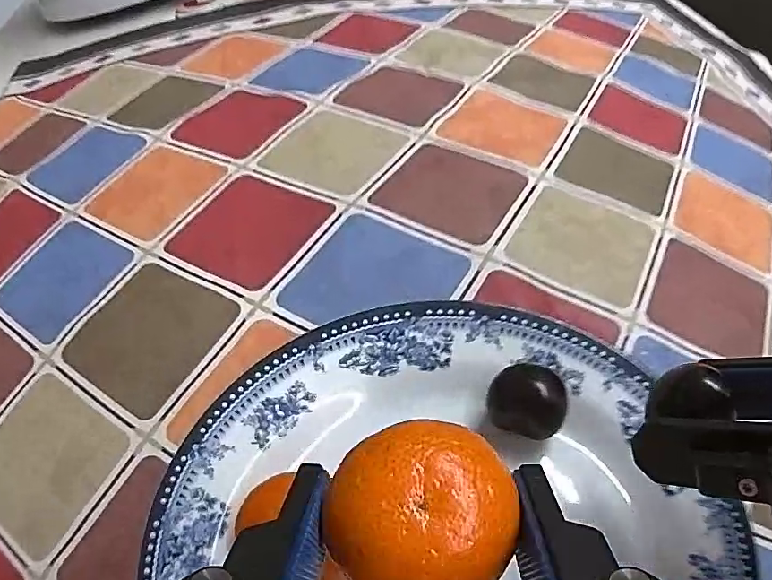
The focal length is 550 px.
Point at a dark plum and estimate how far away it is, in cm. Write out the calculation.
Position in the image: (527, 400)
Edges: (489, 387), (565, 411)
Size in the image = √((565 − 489)² + (411 − 387)²) = 80 px
True size ≈ 2.9 cm
Distance from the camera = focal length × true size / size in the image = 550 × 2.9 / 80 = 19.9 cm
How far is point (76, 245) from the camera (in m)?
0.26
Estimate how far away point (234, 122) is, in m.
0.32
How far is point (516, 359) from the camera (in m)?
0.22
